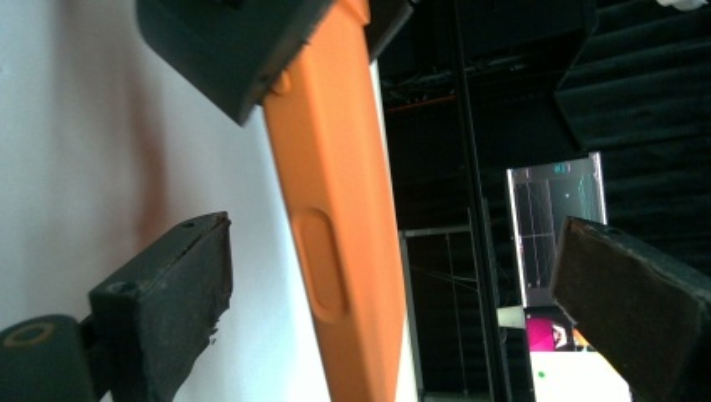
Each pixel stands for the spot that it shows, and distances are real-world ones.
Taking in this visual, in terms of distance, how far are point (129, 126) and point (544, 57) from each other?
1736 mm

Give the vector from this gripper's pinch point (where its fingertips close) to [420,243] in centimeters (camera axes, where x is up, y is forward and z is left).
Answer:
(-18.0, 147.8, -27.2)

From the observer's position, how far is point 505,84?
163.5 centimetres

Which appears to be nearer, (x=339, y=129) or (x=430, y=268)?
(x=339, y=129)

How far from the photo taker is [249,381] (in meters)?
0.169

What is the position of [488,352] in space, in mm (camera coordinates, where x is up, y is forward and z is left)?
(-411, 981, -360)

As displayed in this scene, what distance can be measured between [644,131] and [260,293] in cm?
220.8

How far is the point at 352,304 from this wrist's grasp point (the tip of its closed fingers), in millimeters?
41

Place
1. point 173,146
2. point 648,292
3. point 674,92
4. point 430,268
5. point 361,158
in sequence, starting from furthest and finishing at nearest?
point 674,92
point 430,268
point 173,146
point 361,158
point 648,292

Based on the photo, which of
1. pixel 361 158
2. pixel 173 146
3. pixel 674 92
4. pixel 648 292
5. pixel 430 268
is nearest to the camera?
pixel 648 292

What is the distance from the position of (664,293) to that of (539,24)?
153.2 cm

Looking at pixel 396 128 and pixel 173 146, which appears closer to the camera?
pixel 173 146

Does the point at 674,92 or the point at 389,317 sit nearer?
the point at 389,317

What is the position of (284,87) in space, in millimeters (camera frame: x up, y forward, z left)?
(20, 64, 12)

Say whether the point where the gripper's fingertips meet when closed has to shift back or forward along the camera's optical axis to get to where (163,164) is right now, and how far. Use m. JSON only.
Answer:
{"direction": "forward", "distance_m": 0.027}

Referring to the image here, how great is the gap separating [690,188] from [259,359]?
7.511 ft

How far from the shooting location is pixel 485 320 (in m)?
0.989

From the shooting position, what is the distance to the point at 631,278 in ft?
0.225

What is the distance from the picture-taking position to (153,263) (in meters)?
0.066

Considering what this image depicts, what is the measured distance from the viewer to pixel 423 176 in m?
1.407

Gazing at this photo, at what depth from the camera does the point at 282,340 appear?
197 millimetres

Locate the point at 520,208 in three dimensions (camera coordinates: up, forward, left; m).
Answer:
(-0.029, 1.377, -0.625)

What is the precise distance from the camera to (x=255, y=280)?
7.18 inches

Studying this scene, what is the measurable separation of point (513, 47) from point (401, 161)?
1.971ft

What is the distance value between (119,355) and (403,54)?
4.696 ft

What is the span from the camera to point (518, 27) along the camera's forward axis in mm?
1323

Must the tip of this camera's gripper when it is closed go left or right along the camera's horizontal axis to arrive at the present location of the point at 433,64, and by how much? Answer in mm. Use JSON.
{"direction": "right", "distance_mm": 276}
